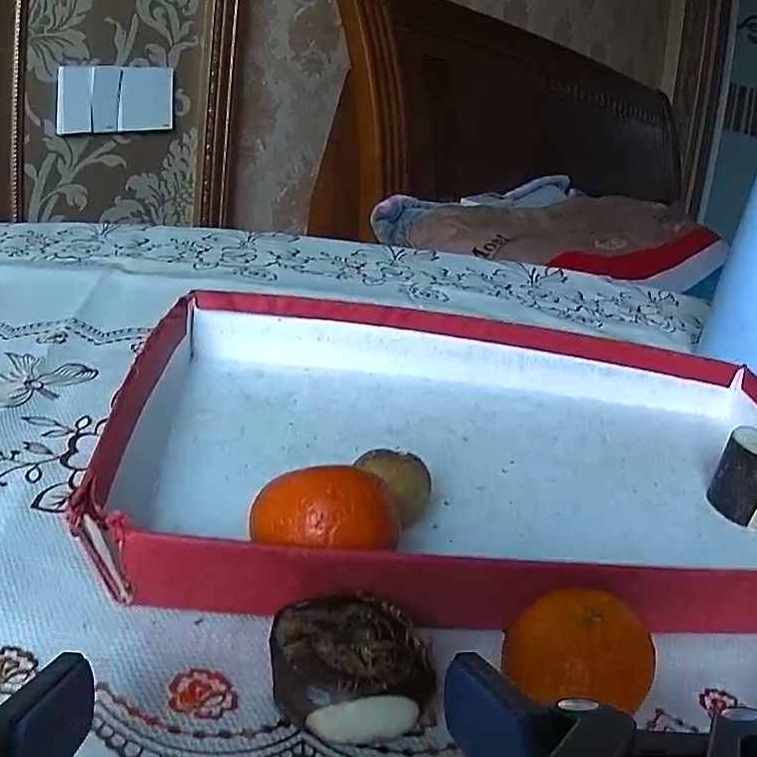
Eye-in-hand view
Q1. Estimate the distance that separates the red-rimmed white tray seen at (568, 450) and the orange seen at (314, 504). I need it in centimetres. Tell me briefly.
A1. About 17.0 centimetres, straight-line.

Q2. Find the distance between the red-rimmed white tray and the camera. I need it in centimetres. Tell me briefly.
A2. Roughly 31.9 centimetres from the viewpoint.

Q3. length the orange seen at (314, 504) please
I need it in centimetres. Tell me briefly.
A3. around 4.0 centimetres

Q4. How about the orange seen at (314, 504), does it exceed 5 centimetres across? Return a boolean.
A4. False

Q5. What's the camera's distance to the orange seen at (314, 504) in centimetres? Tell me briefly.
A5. It's 20.2 centimetres away.

